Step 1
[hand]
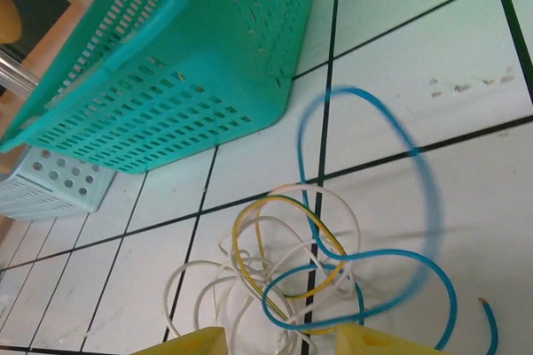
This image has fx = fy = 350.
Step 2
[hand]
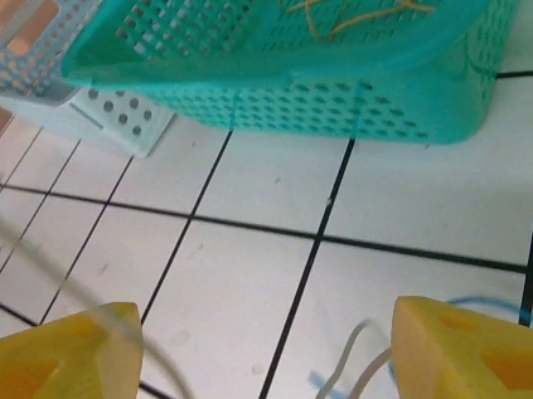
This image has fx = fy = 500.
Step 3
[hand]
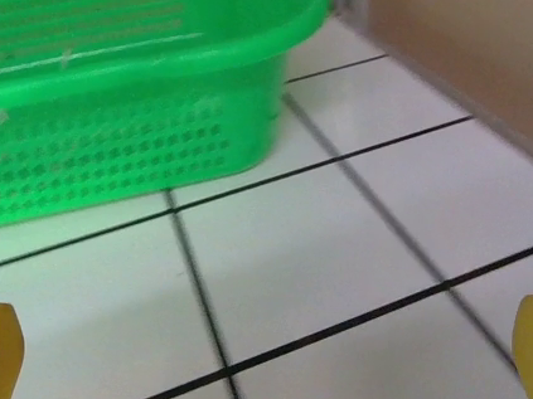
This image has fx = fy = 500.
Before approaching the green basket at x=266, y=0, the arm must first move 0.6 cm to the right and 1.2 cm up.
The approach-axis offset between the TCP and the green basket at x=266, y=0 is 26.1 cm.
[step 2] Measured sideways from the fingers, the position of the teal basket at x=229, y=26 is 2.2 cm to the left.
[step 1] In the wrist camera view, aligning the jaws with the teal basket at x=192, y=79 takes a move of 4.6 cm to the left and 5.4 cm up.
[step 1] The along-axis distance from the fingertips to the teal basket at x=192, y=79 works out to 13.8 cm.
